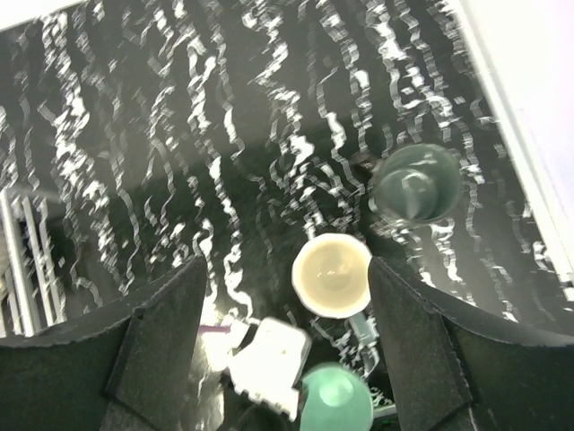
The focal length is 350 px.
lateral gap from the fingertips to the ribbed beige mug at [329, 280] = 4.1 cm to the right
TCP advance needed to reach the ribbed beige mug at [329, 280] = 9.9 cm
